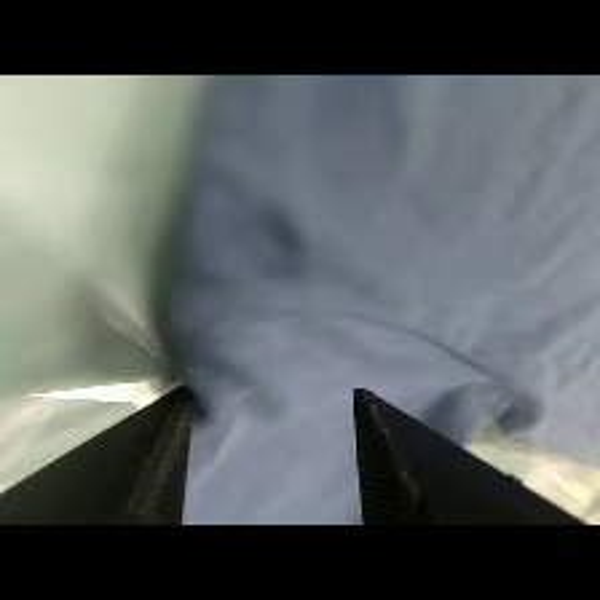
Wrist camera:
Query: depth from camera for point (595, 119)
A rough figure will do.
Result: approx. 213 mm
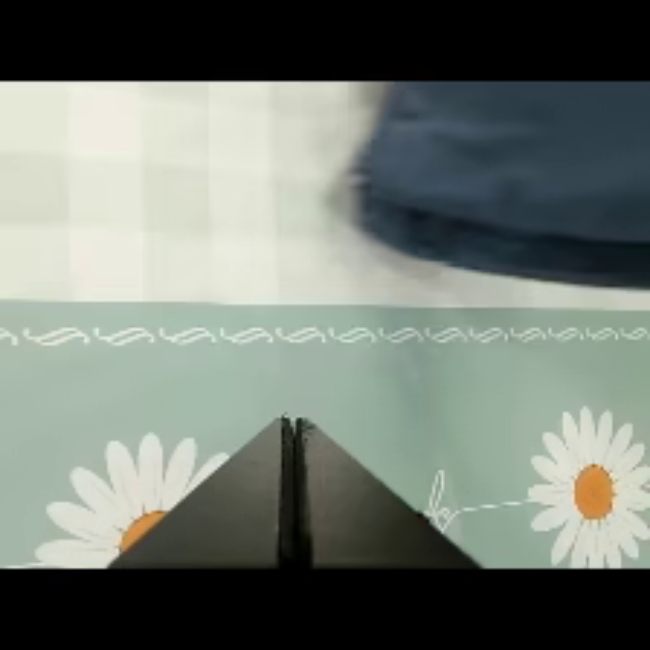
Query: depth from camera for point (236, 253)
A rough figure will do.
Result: approx. 403 mm
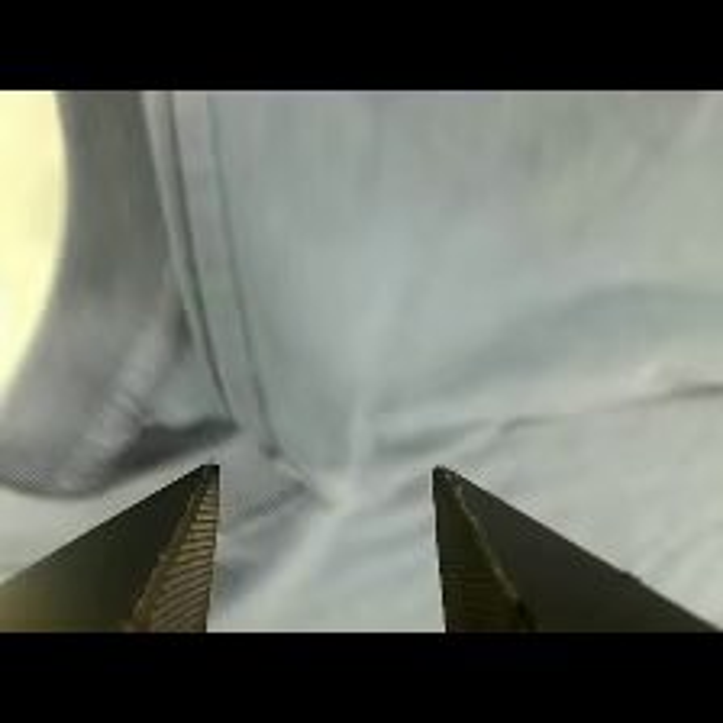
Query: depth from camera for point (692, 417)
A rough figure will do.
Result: approx. 268 mm
